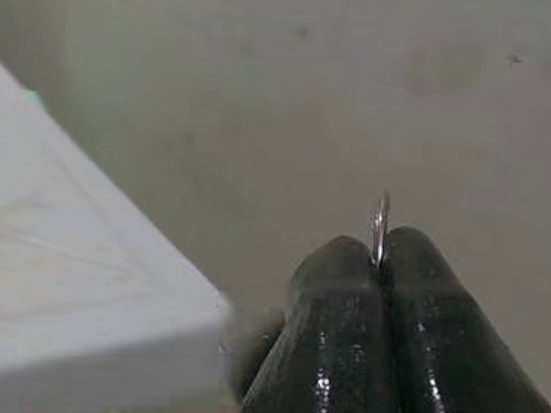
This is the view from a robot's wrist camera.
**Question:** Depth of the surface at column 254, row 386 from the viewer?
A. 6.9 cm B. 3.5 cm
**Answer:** A

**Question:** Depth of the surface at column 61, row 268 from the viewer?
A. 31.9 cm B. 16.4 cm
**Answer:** A

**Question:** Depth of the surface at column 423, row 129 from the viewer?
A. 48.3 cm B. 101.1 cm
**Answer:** A

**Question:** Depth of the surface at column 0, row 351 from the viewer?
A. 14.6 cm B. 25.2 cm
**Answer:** B

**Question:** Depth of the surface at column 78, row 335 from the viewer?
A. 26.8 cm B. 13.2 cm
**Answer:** A

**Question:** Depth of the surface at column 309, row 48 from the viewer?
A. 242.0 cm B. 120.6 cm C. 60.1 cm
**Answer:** C

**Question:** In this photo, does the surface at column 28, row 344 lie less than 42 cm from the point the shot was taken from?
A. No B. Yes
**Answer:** B

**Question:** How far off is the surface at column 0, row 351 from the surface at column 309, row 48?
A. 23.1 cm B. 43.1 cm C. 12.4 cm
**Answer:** B

